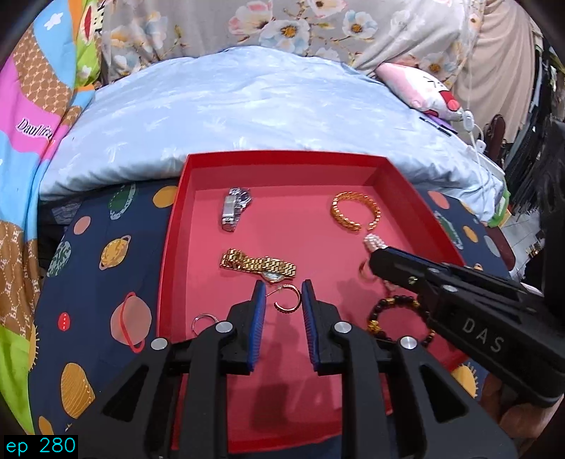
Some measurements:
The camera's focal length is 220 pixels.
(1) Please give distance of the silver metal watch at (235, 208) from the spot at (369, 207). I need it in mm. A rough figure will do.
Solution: roughly 157 millimeters
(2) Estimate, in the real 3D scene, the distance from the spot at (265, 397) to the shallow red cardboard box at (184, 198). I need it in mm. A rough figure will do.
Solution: roughly 172 millimeters
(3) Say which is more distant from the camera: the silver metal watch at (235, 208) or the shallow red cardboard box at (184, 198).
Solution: the silver metal watch
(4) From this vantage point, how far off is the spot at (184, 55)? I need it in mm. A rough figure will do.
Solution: roughly 641 millimeters
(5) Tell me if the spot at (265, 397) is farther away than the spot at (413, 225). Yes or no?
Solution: no
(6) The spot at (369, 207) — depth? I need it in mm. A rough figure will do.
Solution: roughly 249 millimeters
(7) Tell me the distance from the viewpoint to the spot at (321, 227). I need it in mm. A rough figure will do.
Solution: roughly 220 millimeters
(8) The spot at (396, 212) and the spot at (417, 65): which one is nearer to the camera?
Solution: the spot at (396, 212)
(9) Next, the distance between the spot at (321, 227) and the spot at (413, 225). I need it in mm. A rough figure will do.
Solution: roughly 108 millimeters
